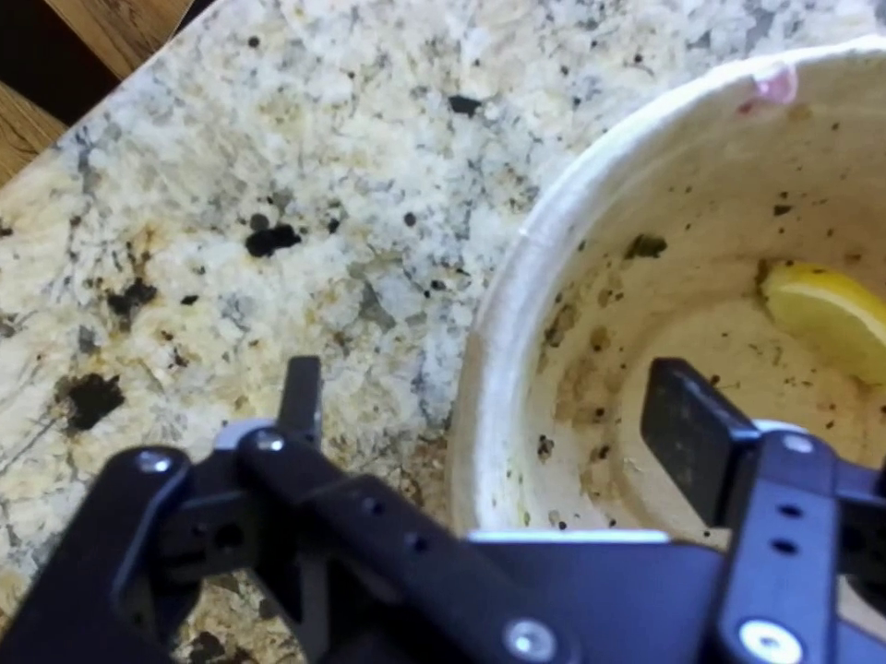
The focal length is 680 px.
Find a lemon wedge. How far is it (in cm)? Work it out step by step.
Location: (848, 328)
Opposite edges: (820, 357), (868, 290)
Apparent size = √((868 - 820)² + (357 - 290)²) = 82 px
True size ≈ 2.6 cm
Depth = focal length × true size / apparent size = 680 × 2.6 / 82 = 21.6 cm
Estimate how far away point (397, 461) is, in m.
0.23
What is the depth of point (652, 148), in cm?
16.1
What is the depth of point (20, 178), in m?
0.22
